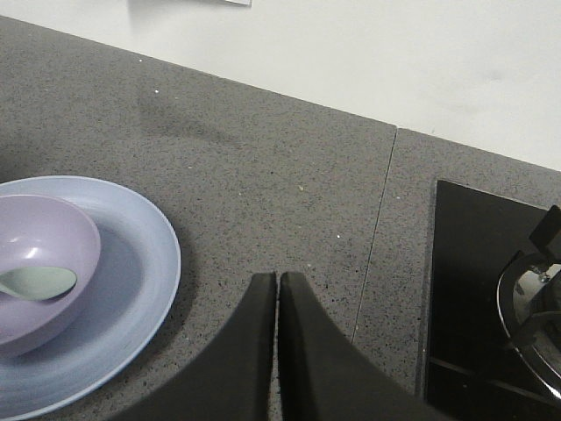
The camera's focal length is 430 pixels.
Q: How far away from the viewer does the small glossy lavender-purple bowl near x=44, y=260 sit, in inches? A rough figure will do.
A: 14 in
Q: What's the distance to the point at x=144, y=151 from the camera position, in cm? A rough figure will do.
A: 49 cm
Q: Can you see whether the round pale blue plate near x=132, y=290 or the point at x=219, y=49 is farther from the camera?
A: The point at x=219, y=49
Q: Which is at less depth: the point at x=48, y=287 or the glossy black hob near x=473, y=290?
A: The point at x=48, y=287
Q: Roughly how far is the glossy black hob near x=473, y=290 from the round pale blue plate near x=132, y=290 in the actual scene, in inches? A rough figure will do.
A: 12 in
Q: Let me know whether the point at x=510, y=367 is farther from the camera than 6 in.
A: Yes
